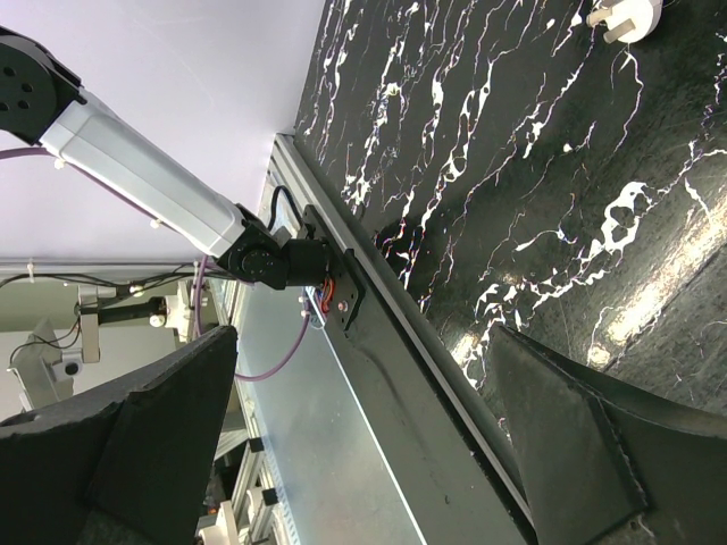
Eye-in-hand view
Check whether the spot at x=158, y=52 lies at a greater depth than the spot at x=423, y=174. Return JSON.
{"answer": true}

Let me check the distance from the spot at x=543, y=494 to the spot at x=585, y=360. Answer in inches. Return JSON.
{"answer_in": 8.1}

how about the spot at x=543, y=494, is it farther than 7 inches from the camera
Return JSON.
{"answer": false}

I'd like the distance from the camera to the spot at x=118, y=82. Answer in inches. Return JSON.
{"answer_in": 25.1}

